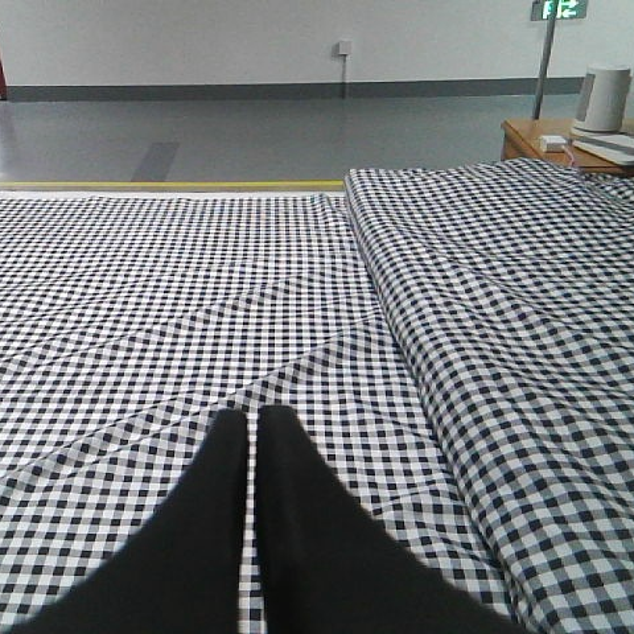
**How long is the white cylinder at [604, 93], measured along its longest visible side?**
Estimated 18.2 cm.

